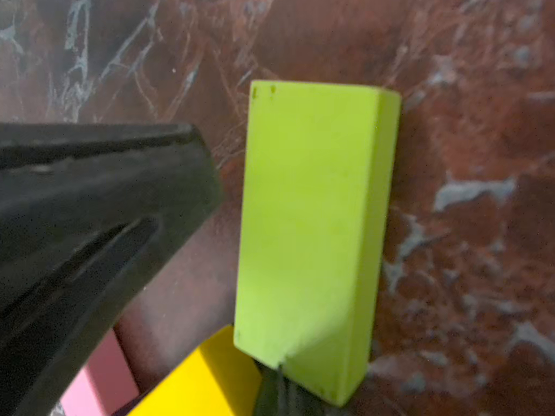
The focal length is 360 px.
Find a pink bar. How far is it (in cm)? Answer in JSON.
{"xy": [103, 389], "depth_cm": 13.2}
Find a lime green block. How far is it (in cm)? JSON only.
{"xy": [322, 131], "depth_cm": 7.2}
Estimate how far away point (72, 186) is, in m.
0.060
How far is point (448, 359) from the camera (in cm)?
7.6
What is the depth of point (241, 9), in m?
0.100
